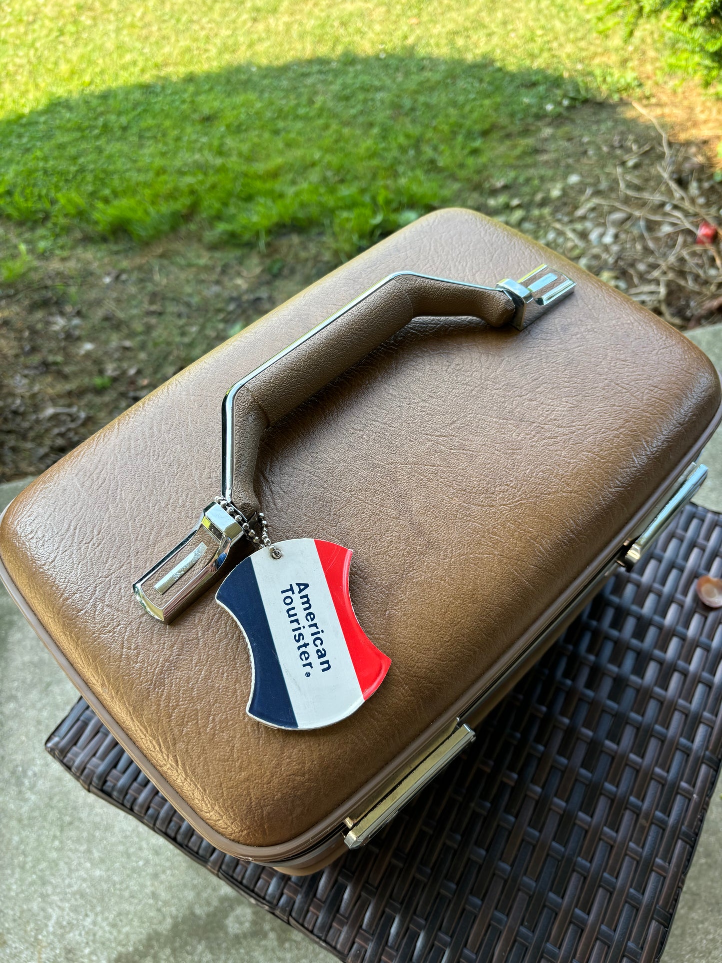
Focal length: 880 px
How far into the scene is the gold-tone hardware at (407, 787), counting from the camera? Reply in plain English.
Answer: Close to 37.9 centimeters.
Tell me if the luggage tag at (301, 632) is nearer to the camera than 80 centimeters.
Answer: yes
What depth does the camera see the ball chain at? Reply in plain English.
Answer: Estimated at 37.0 centimeters.
Which one is closer up, the spot at pixel (197, 669) or the padded handle grip? Reply in plain English.
Answer: The spot at pixel (197, 669).
How do the spot at pixel (536, 568) and the spot at pixel (685, 763) compare, which is closer to the camera? Reply in plain English.
Answer: The spot at pixel (536, 568) is the nearer one.
What depth does the camera see the spot at pixel (653, 808) at? Reply in plain English.
Answer: 46.3 centimeters, roughly.
